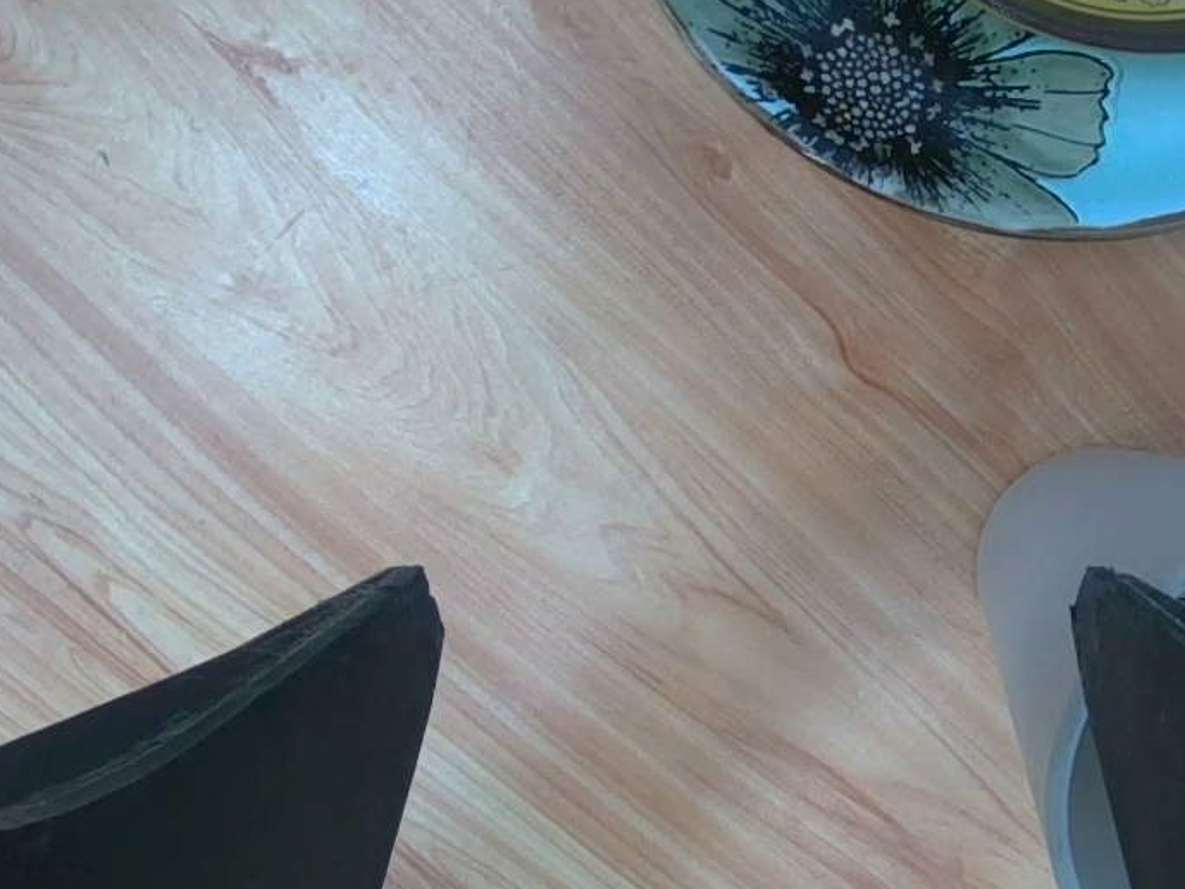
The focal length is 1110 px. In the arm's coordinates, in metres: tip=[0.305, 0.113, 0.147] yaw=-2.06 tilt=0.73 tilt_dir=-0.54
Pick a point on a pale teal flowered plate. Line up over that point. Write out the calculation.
Pale teal flowered plate: at (1037, 135)
Going straight down, the gripper lands at: (739, 459)
Gap right in the picture ≈ 0.065 m
Gap up in the picture ≈ 0.074 m
Picture right, in the arm's axes = (cos(yaw), sin(yaw)) = (cos(-2.06), sin(-2.06)) = (-0.470, -0.883)
Picture up, in the arm's axes = (-sin(yaw), cos(yaw)) = (0.883, -0.470)
Move = gap right × picture right + gap up × picture up = 0.065 × (-0.470, -0.883) + 0.074 × (0.883, -0.470) = (0.035, -0.092) m
Target = tip + move = (0.305, 0.113) + (0.035, -0.092) = (0.340, 0.021) m
Distance to move = √(0.035² + (-0.092)²) = 0.098 m
Lined up to begin with (within 0.02 m)? 0.098 ≥ 0.02, so no
